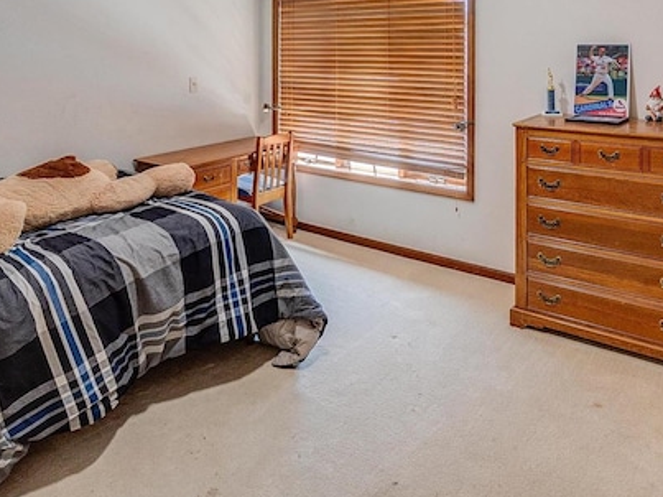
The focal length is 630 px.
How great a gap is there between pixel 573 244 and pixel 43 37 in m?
3.14

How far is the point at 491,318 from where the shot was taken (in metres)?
3.40

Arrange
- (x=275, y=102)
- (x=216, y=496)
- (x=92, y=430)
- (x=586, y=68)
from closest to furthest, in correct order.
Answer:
1. (x=216, y=496)
2. (x=92, y=430)
3. (x=586, y=68)
4. (x=275, y=102)

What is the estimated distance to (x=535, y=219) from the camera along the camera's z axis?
3.12 metres

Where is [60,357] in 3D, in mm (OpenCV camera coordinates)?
(-969, 391, 2399)

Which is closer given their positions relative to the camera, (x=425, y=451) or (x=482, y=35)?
(x=425, y=451)

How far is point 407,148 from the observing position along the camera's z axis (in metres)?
4.30

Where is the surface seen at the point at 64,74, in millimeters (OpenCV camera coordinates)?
(-1563, -1029, 3874)

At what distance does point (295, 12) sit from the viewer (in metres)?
4.78

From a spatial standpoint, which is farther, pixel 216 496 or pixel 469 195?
pixel 469 195

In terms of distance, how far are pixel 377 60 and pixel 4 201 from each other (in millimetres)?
2530

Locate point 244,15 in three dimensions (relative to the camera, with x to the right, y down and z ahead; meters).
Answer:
(-0.66, -1.79, 4.89)

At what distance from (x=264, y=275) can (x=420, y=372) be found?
0.87 m

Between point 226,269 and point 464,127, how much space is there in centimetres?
186

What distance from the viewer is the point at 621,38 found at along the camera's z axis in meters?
3.17

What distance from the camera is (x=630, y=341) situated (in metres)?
2.89

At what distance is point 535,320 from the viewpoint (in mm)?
3202

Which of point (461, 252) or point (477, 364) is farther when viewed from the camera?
point (461, 252)

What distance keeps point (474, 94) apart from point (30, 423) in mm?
2905

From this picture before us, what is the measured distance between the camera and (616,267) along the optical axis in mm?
2886

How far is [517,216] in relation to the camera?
320cm

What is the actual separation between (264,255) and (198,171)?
1.33 m

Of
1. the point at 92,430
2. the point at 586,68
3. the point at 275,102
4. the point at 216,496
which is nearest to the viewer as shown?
the point at 216,496
